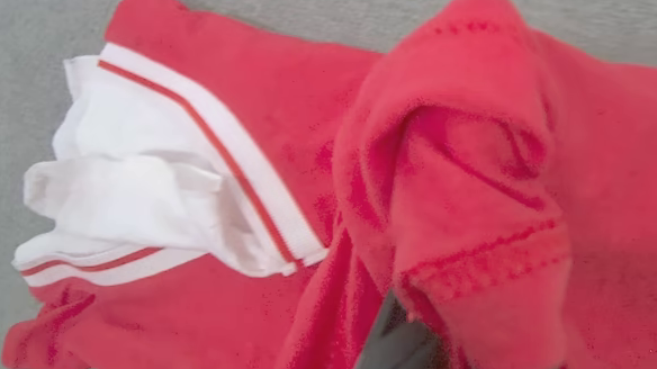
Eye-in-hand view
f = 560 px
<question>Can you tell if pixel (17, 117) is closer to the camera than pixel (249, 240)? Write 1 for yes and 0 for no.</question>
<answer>0</answer>
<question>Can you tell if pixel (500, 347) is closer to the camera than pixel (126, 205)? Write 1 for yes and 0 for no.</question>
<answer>1</answer>
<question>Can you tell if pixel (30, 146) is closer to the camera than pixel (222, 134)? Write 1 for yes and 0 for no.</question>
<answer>0</answer>
